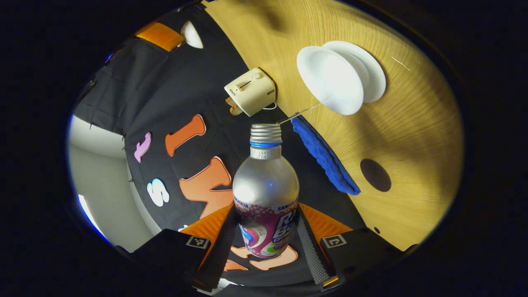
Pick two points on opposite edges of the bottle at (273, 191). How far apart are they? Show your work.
Actual size ≈ 5.5 cm
Edges: (232, 191), (299, 191)
Size in the image = 299 − 232 = 67 px
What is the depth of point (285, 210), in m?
0.095
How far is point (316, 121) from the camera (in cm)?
33.2
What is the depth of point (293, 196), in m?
0.098
